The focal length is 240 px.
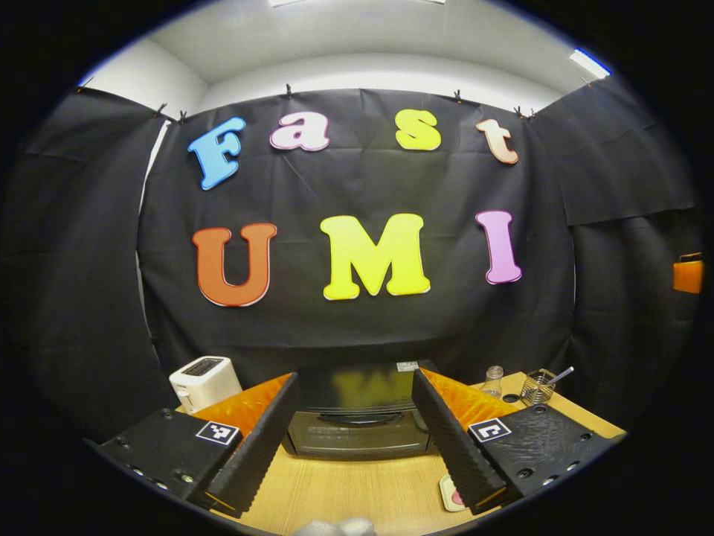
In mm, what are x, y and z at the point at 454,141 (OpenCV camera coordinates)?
(378, -562, 746)

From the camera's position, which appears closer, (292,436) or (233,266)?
(292,436)

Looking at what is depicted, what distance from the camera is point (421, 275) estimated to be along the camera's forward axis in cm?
71.0

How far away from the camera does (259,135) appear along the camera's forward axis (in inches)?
27.55

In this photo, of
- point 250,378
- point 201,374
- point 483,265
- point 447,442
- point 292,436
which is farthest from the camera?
point 483,265

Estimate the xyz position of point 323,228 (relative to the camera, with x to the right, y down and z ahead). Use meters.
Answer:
(-0.102, -0.134, 0.705)

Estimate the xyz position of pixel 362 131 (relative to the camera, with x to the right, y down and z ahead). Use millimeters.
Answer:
(19, -559, 727)

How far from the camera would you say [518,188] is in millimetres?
724

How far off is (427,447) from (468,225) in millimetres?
735

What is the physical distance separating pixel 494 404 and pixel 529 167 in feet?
3.474

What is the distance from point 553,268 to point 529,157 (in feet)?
1.772

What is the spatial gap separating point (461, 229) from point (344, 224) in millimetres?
390

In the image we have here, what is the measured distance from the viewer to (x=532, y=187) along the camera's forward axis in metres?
0.713

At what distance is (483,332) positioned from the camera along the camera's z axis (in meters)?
0.697

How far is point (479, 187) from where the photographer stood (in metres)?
0.740

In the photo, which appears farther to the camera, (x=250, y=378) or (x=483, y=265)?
(x=483, y=265)

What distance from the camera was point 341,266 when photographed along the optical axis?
0.698 m

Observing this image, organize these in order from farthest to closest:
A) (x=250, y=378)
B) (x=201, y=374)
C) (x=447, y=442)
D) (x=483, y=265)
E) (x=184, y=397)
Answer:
1. (x=483, y=265)
2. (x=250, y=378)
3. (x=201, y=374)
4. (x=184, y=397)
5. (x=447, y=442)

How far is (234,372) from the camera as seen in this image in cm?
57.1

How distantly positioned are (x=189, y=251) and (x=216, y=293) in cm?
19.9

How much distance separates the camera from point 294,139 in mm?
710

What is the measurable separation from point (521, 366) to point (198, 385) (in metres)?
1.064

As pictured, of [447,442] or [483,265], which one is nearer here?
[447,442]
